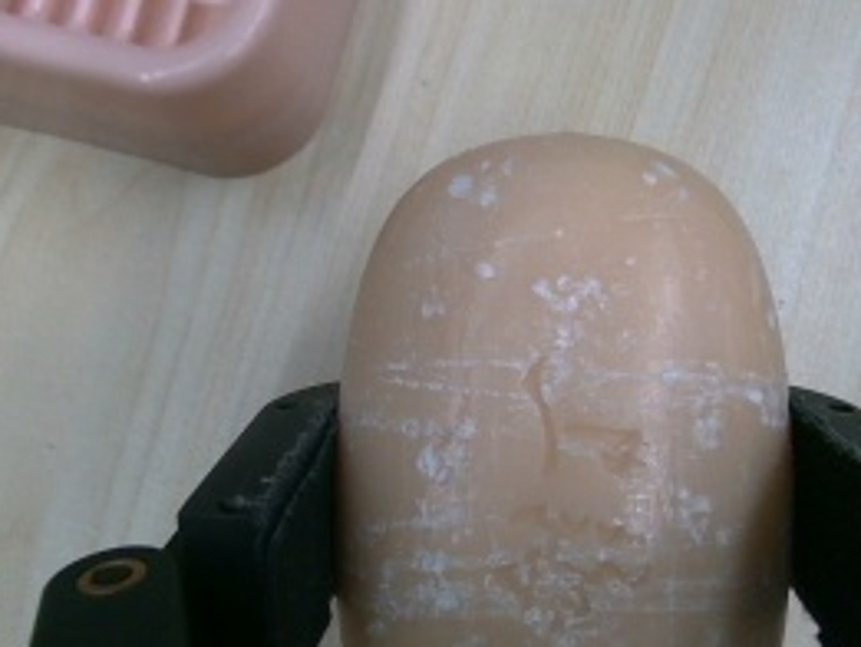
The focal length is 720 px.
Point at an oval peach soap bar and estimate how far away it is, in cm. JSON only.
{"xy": [565, 480], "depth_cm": 7.2}
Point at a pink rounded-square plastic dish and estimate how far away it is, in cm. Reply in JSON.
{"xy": [173, 77], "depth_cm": 11.5}
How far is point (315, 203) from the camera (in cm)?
14.6
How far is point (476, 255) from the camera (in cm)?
7.8
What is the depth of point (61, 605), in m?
0.062
